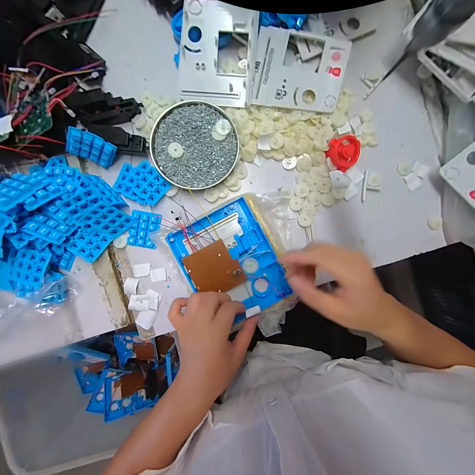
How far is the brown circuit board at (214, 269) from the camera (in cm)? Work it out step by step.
Endpoints: (194, 285), (239, 262)
Actual size ≈ 7.6 cm
Apparent size = √((239 − 194)² + (285 − 262)²) = 51 px
Focal length ≈ 200 px
Depth = focal length × actual size / apparent size = 200 × 7.6 / 51 = 29.8 cm
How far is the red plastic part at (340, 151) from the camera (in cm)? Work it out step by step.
Endpoints: (344, 135), (344, 172)
Actual size ≈ 6.0 cm
Apparent size = 172 − 135 = 37 px
Depth = focal length × actual size / apparent size = 200 × 6.0 / 37 = 32.4 cm
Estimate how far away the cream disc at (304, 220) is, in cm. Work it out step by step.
Endpoints: (304, 212), (304, 227)
Actual size ≈ 2.5 cm
Apparent size = 227 − 212 = 15 px
Depth = focal length × actual size / apparent size = 200 × 2.5 / 15 = 33.3 cm
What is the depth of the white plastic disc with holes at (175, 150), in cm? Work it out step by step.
Endpoints: (167, 150), (184, 150)
Actual size ≈ 2.6 cm
Apparent size = 184 − 167 = 17 px
Depth = focal length × actual size / apparent size = 200 × 2.6 / 17 = 30.6 cm
